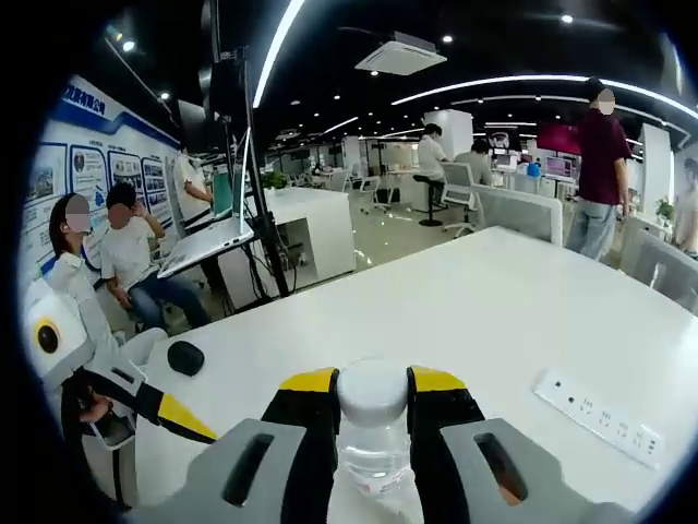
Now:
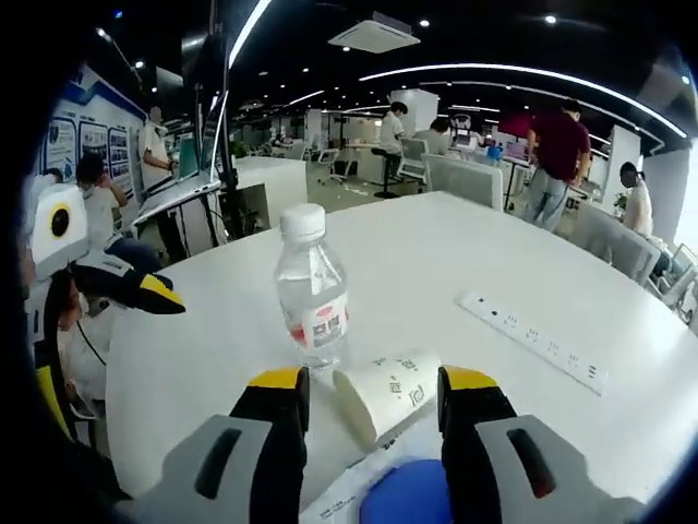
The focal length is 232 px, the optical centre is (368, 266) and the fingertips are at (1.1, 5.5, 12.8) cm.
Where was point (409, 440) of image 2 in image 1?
out of view
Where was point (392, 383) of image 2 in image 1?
out of view
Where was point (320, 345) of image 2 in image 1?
[384, 492]
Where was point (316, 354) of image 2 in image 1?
[379, 494]
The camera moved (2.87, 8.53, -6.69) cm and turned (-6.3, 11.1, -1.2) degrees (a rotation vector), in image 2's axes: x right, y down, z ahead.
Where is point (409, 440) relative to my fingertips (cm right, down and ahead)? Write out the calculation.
In image 1: out of view, so can't triangulate
Depth ≈ 16.1 cm
Right of the camera ≈ 3.6 cm
Down from the camera ≈ 15.4 cm
Offset = (right, down, depth) − fingertips = (3.6, 15.4, 16.1) − (1.1, 5.5, 12.8) = (2.5, 9.9, 3.3) cm
Between the fingers? no
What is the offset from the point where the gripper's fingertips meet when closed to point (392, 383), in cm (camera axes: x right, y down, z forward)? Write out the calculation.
In image 1: out of view, so can't triangulate
Depth ≈ 17.0 cm
Right of the camera ≈ 1.9 cm
Down from the camera ≈ 9.4 cm
Offset = (right, down, depth) − fingertips = (1.9, 9.4, 17.0) − (1.1, 5.5, 12.8) = (0.8, 3.9, 4.2) cm
Between the fingers? no
